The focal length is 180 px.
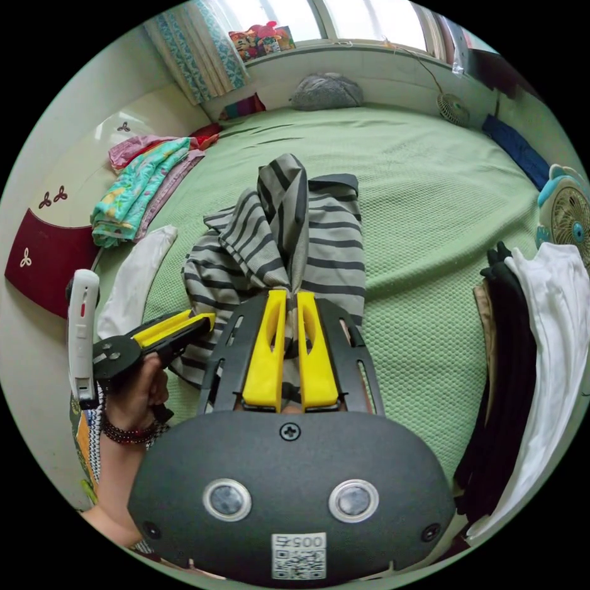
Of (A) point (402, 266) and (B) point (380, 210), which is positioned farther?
(B) point (380, 210)

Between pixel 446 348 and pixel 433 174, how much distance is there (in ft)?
1.27

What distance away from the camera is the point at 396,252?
230 mm

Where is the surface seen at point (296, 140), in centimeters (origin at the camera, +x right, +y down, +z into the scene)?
(0.4, -52.1, 46.1)

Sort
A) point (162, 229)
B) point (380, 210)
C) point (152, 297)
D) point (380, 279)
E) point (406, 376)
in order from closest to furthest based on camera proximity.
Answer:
point (406, 376)
point (380, 279)
point (380, 210)
point (152, 297)
point (162, 229)

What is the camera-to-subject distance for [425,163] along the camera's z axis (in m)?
0.30

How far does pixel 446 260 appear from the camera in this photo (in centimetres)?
19.0

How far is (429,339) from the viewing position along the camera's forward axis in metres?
0.18

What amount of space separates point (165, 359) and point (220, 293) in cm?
11.0

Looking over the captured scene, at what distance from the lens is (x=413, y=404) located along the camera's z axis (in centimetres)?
15.8

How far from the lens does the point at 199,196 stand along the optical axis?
1.452 ft

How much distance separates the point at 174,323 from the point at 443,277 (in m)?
0.37

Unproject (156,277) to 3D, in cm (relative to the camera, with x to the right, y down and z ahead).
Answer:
(-32.2, -4.3, 33.3)

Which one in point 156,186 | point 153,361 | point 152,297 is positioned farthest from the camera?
point 156,186

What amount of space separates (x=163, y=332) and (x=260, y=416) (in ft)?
0.63

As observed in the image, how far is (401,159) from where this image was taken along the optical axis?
320 mm

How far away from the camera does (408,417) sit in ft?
0.50

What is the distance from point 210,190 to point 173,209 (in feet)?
0.52

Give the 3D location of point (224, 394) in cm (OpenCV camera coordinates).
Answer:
(-2.8, 3.9, 5.9)

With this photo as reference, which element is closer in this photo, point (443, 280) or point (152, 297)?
point (443, 280)

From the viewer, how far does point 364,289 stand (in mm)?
205

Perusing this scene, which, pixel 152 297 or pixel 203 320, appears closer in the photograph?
pixel 203 320

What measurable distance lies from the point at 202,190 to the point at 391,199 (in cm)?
53.0
